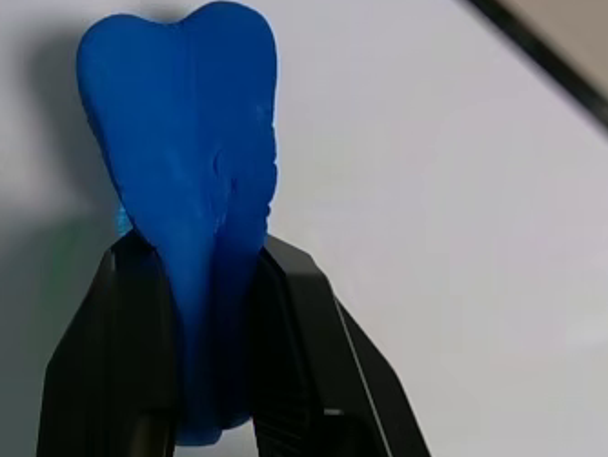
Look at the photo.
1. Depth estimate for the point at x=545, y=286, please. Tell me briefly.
Looks like 18.7 cm.
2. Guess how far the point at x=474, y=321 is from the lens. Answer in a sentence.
It's 18.5 cm away.
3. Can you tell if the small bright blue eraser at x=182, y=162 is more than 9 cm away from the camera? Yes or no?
yes
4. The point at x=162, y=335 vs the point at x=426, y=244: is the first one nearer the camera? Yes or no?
yes
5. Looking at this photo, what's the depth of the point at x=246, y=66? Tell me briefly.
Close to 12.0 cm.
